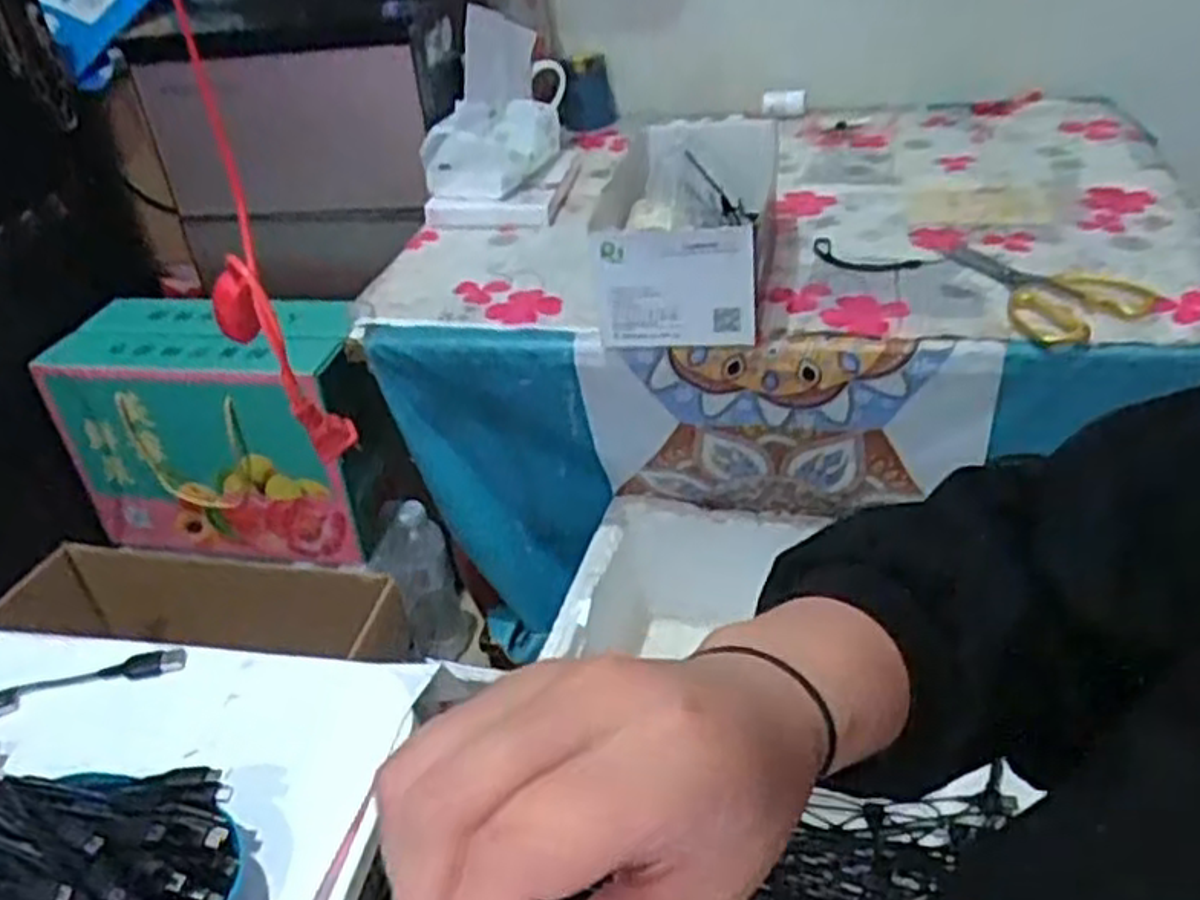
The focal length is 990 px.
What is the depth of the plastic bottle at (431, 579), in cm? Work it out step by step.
Opposite edges: (391, 512), (462, 656)
Real size ≈ 19.4 cm
Size in the image = sqrt((462 - 391)^2 + (656 - 512)^2) = 161 px
Depth = focal length * real size / size in the image = 990 * 19.4 / 161 = 119.3 cm
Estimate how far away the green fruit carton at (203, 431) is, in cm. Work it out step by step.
Opposite edges: (35, 384), (356, 384)
Real size ≈ 36.0 cm
Size in the image = 356 - 35 = 321 px
Depth = focal length * real size / size in the image = 990 * 36.0 / 321 = 111.0 cm
